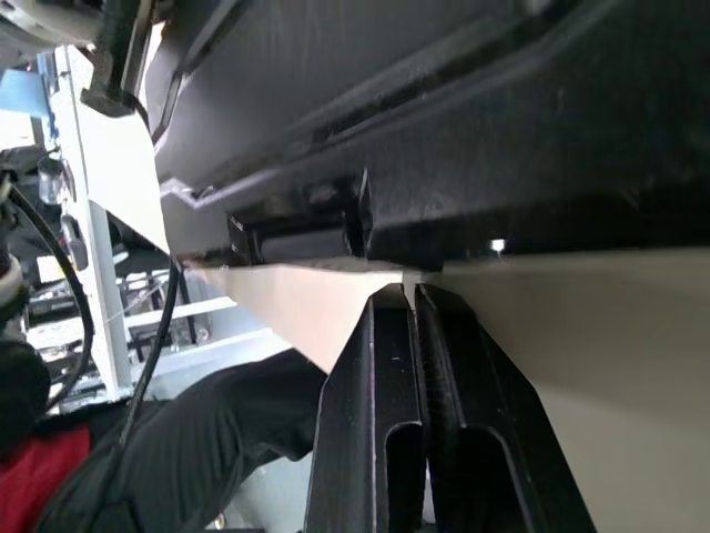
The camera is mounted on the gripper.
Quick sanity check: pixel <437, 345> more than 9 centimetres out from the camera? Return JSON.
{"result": false}
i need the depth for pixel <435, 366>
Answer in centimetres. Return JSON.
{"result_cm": 6.8}
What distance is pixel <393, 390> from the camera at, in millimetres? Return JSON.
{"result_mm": 62}
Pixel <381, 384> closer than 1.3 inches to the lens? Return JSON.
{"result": false}
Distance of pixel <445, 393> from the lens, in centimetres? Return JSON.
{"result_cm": 6.3}
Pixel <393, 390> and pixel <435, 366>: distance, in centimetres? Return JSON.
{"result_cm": 0.9}
